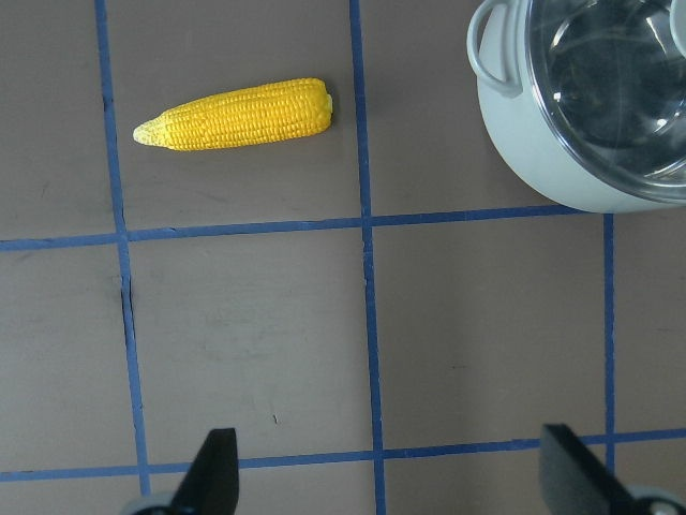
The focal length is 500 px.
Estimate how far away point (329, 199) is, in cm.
48.6
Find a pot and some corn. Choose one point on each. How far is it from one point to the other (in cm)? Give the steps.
Pot: at (582, 77), depth: about 43.3 cm
Corn: at (286, 109), depth: about 43.5 cm
Gap in the image plane: about 26.0 cm
Depth gap = 43.5 - 43.3 = 0.2 cm
Total distance = sqrt(gap in the image plane^2 + depth gap^2) = sqrt(26.0^2 + 0.2^2) = 26.0 cm
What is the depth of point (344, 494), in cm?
51.1
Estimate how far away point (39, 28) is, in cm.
46.7
